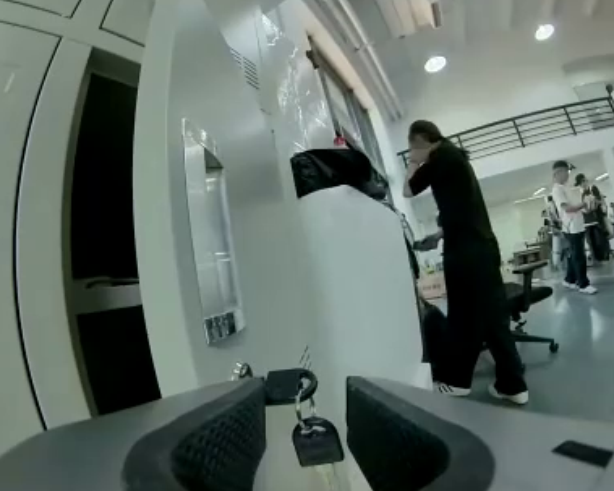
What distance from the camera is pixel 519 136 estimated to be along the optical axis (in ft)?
16.392

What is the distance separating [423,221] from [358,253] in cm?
646.6

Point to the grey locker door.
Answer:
[250,255]

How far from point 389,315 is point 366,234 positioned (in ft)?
0.661

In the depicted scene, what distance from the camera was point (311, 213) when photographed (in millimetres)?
430

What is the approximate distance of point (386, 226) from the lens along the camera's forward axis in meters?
0.632

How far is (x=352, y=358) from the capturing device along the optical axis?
397 mm

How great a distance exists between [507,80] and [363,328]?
788.1 cm

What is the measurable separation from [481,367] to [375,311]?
5.909 feet

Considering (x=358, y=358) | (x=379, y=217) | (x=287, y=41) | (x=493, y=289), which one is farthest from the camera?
(x=493, y=289)

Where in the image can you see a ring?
[305, 422]

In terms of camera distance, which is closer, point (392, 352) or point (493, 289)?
point (392, 352)

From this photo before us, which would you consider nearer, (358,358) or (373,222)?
(358,358)

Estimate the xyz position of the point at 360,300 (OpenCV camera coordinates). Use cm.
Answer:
(9.0, 9.3, 40.1)

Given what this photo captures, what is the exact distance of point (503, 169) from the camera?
5242 mm

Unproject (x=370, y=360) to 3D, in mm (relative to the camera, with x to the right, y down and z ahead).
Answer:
(112, 203, 397)

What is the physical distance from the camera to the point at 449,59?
15.866ft

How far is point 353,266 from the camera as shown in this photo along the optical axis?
0.406m

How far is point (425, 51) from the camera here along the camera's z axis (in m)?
4.641
